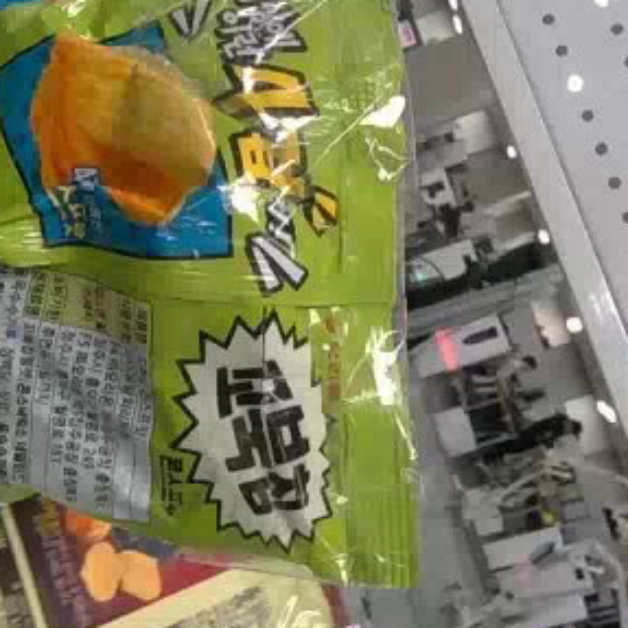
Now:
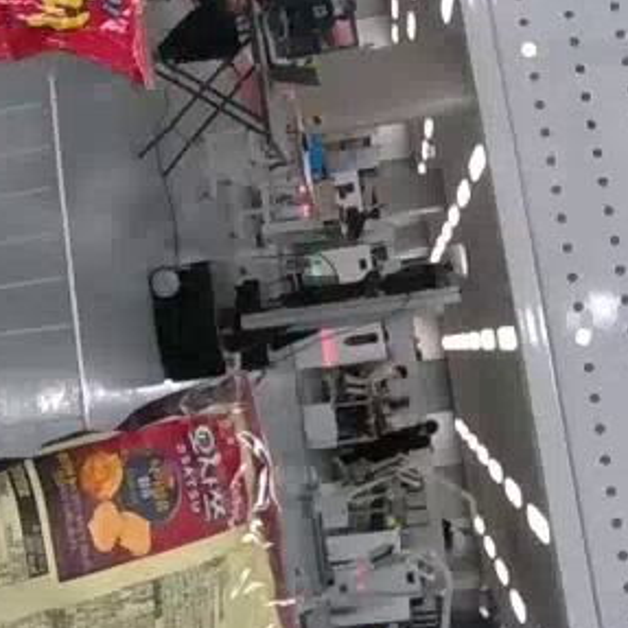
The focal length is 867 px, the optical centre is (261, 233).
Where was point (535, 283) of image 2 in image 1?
[569, 199]
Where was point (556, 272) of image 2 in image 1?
[594, 181]
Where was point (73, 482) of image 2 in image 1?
[56, 525]
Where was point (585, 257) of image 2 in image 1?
[626, 155]
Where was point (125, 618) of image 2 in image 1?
out of view
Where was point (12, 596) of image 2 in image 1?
out of view
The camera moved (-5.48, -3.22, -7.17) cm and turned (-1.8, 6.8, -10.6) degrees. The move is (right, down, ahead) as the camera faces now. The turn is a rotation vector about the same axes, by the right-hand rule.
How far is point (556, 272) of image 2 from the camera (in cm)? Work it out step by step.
Same point in image 1: (594, 181)
Lens distortion: small
Without the rotation = (594, 181) rotated by (1.8, -6.8, 10.6) degrees = (488, 207)
Disparity in x = 488 - 556 = -68 px
Pixels from centre = 488 - 261 = 227 px
Depth = (focal length × move right - pixels from centre × move ahead) / disparity = (867 × (-5.48) - 227 × (-7.17)) / (-68) = (-4751.16 - (-1627.59)) / (-68) = -3123.57 / (-68) = 45.9 cm
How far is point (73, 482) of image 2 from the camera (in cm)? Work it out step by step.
Same point in image 1: (56, 525)
Lens distortion: small
Without the rotation = (56, 525) rotated by (1.8, -6.8, 10.6) degrees = (-103, 453)
Disparity in x = -103 - 73 = -176 px
Pixels from centre = -103 - 261 = -364 px
Depth = (focal length × move right - pixels from centre × move ahead) / disparity = (867 × (-5.48) - (-364) × (-7.17)) / (-176) = (-4751.16 - 2609.88) / (-176) = -7361.04 / (-176) = 41.8 cm
